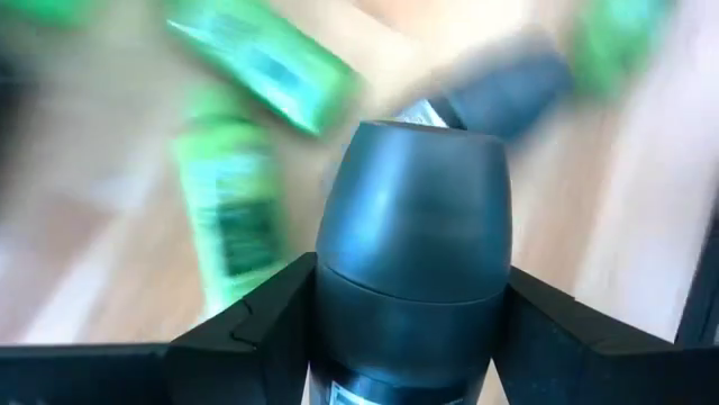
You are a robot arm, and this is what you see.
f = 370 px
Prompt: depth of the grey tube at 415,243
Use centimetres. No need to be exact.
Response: 7 cm.

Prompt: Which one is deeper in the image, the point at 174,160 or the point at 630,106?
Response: The point at 630,106.

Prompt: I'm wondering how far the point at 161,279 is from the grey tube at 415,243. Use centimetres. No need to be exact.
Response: 16 cm.

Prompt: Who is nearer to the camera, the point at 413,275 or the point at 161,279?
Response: The point at 413,275.

